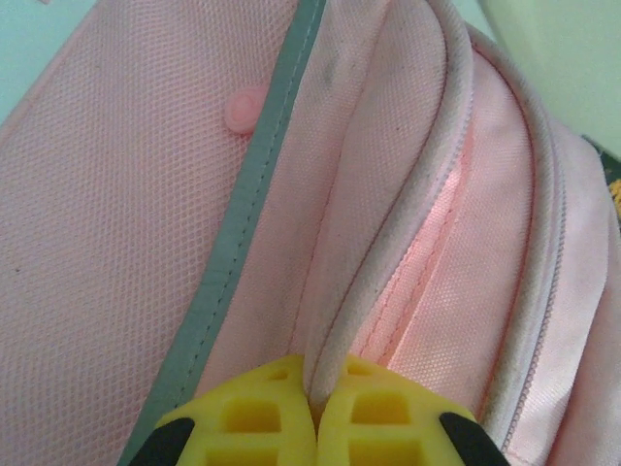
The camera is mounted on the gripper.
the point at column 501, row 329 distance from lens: 10.3 cm.
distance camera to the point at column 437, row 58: 8.7 cm.
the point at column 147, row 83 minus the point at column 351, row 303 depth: 3.5 cm.
